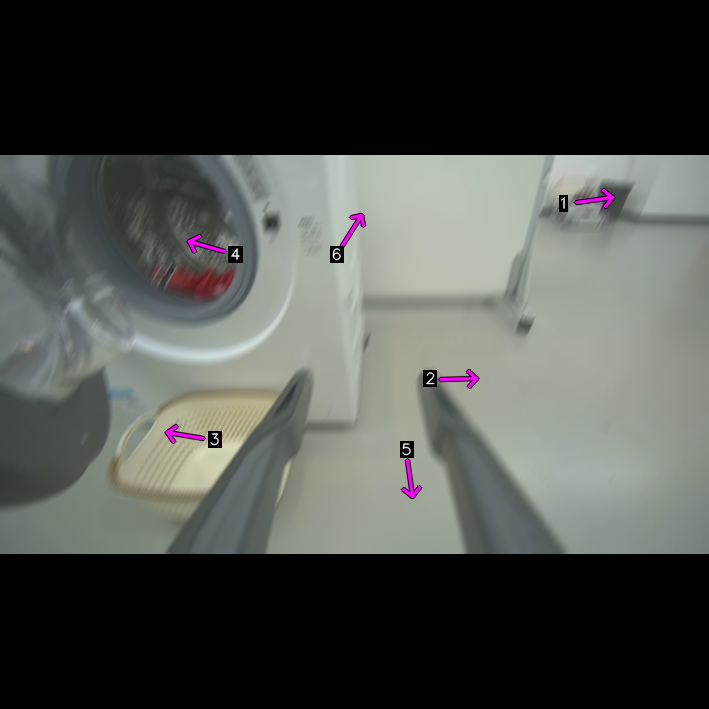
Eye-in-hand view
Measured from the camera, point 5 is 50 cm away.
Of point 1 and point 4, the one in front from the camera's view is point 4.
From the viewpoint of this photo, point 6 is 87 cm away.
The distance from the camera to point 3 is 54 cm.
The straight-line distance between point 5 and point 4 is 83 cm.
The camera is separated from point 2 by 74 cm.
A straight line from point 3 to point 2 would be 75 cm long.
